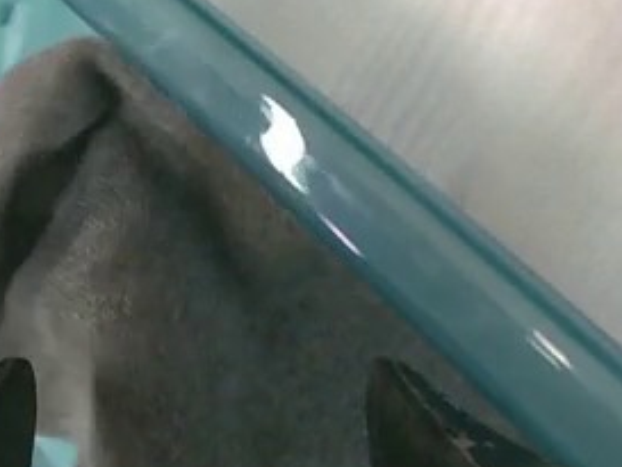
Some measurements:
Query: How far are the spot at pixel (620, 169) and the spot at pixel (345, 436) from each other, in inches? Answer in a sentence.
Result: The distance separating the spot at pixel (620, 169) and the spot at pixel (345, 436) is roughly 3.0 inches.
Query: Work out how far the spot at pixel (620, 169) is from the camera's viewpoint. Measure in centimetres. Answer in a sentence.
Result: The distance between the lens and the spot at pixel (620, 169) is 18.5 centimetres.
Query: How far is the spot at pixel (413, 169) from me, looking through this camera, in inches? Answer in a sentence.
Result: The spot at pixel (413, 169) has a depth from the camera of 8.2 inches.
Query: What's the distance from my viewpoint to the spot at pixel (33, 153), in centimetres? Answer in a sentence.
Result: Seen from the camera, the spot at pixel (33, 153) lies at a depth of 16.6 centimetres.
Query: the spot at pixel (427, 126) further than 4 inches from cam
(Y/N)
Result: Y
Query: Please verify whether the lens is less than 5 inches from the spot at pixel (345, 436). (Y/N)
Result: N
